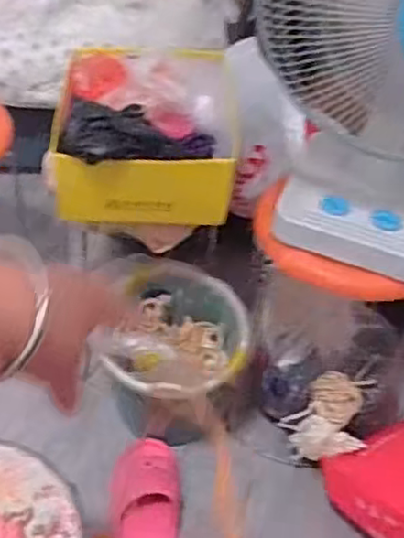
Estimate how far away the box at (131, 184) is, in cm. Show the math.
Endpoints: (50, 136), (240, 137)
Physical size ≈ 29.6 cm
Size in pixels = √((240 - 50)² + (137 - 136)²) = 190 px
Focal length ≈ 660 px
Depth = focal length · physical size / size in pixels = 660 · 29.6 / 190 = 102.8 cm
